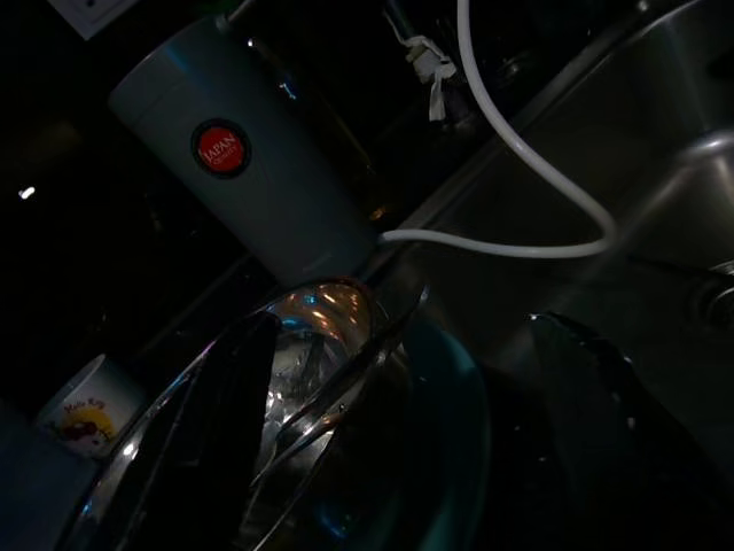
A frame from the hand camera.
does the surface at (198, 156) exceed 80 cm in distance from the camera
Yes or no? no
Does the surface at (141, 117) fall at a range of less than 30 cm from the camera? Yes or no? no
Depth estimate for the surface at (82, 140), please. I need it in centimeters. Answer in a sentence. The distance from the camera to the surface at (82, 140) is 48.0 cm.
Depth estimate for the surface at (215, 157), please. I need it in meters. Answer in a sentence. Relative to the camera, the surface at (215, 157) sits at a depth of 0.381 m.
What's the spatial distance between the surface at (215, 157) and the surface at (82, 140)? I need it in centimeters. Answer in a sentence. As the crow flies, the surface at (215, 157) to the surface at (82, 140) is 20.1 cm.
